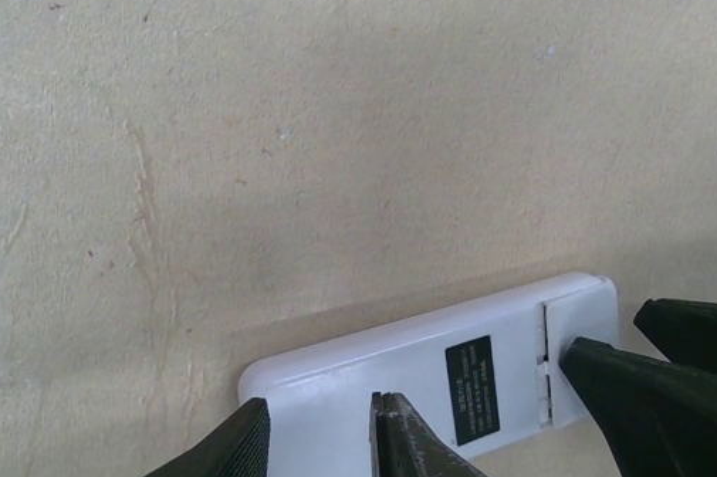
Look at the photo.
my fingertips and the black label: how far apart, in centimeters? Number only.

6.7

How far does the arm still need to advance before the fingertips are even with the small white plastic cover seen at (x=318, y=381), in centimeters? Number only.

2.4

